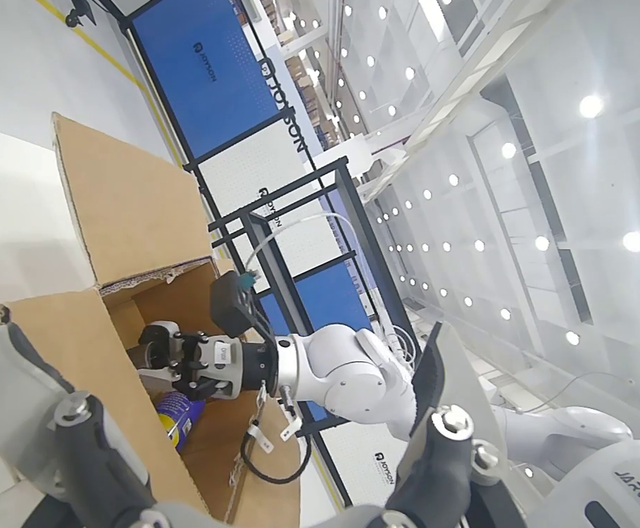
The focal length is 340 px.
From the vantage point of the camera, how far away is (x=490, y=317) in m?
6.280

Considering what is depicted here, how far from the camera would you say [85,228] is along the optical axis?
0.701ft

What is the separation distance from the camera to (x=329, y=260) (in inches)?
128.28

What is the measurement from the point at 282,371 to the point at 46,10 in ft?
9.358

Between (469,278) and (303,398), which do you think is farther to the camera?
(469,278)

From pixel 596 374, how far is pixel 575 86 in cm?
366.5

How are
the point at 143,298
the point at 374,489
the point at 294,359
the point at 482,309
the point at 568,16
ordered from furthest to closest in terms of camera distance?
the point at 482,309 → the point at 568,16 → the point at 374,489 → the point at 143,298 → the point at 294,359

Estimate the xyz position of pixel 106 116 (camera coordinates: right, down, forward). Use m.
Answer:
(-1.431, -1.011, 2.201)

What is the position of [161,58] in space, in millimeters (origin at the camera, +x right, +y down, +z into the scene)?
(-1512, -1982, 3259)

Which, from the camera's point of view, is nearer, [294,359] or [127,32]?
[294,359]

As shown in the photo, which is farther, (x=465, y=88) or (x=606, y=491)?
(x=465, y=88)

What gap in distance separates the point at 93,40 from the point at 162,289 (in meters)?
3.012

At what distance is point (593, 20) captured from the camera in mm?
3693

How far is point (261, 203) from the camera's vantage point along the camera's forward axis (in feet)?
3.530

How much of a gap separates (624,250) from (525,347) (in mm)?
2334

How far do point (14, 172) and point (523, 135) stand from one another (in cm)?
559.7

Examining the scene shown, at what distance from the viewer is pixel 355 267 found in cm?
326.6

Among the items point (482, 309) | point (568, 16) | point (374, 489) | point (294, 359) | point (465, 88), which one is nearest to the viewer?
point (294, 359)

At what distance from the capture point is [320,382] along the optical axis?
1.181ft

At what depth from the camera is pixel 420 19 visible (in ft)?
15.511

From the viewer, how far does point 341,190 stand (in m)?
1.148

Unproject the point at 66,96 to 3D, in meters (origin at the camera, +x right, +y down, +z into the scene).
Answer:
(-1.426, -0.966, 1.807)

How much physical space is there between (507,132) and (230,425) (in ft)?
18.010
